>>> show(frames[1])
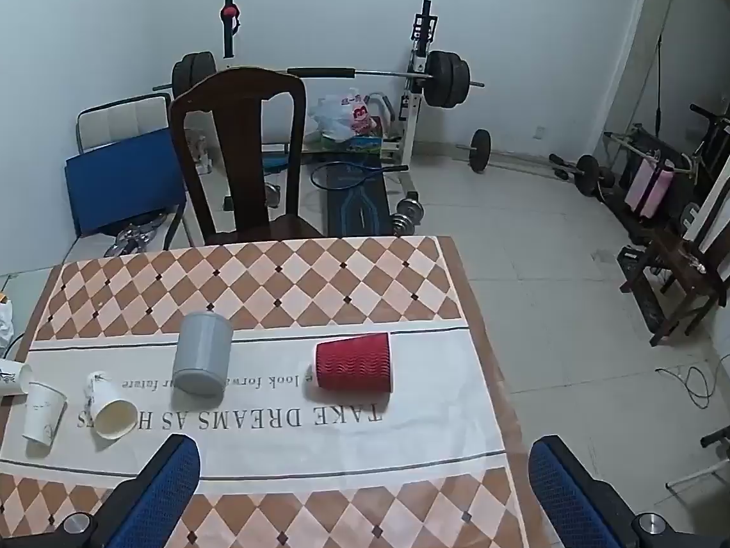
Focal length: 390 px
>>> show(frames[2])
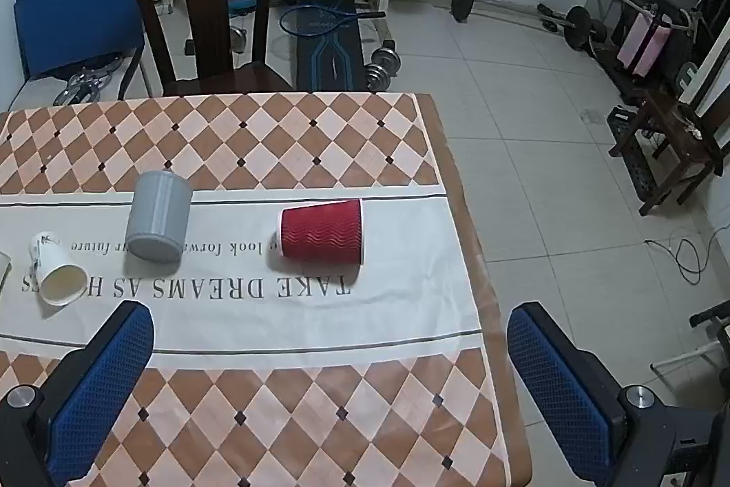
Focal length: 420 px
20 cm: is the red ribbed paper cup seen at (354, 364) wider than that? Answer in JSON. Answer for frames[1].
{"answer": false}
